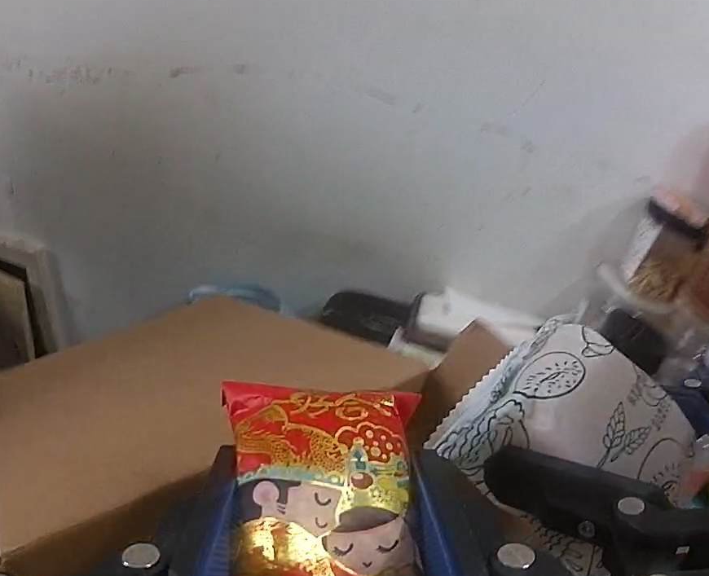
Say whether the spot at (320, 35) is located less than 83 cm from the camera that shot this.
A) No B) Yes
B)
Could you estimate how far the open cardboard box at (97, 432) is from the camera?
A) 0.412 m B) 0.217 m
B)
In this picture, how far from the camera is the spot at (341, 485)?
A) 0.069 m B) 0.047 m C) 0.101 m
C)
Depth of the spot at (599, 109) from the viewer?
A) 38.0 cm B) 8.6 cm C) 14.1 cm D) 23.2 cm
A)
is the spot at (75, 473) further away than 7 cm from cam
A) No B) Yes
B)
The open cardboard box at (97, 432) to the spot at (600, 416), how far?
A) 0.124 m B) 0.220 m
B)
